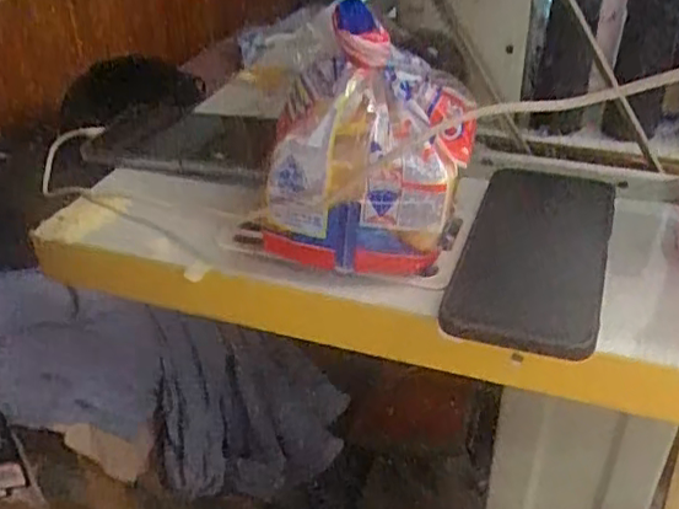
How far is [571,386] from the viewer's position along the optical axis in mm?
380

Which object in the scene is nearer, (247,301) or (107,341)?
(247,301)

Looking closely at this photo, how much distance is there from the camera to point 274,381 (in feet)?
2.868

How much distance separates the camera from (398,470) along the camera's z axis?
106.2 centimetres

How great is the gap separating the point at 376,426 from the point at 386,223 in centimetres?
66.5

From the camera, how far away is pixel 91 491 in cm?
98.9

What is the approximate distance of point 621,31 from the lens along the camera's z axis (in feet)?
1.798

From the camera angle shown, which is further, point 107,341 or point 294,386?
point 294,386

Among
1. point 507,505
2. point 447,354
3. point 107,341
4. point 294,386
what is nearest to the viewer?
point 447,354

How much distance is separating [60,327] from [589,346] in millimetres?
527

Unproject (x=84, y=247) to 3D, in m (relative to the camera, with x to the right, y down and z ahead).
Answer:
(-0.152, -0.004, 0.444)

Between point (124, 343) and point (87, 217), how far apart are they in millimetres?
260

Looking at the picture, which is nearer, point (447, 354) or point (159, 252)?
point (447, 354)

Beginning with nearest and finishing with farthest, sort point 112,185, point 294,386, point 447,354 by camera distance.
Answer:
1. point 447,354
2. point 112,185
3. point 294,386

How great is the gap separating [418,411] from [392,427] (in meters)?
0.047

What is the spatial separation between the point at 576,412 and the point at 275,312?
237 millimetres

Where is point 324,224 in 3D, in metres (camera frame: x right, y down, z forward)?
(-0.008, -0.016, 0.404)

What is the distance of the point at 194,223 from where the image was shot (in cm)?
45.4

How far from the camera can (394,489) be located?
1.067 m

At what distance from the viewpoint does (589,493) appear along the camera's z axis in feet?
1.813

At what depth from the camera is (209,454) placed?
0.920 metres

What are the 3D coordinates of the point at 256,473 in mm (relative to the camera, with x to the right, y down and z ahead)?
(-107, 280, 940)

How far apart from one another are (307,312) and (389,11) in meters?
0.301
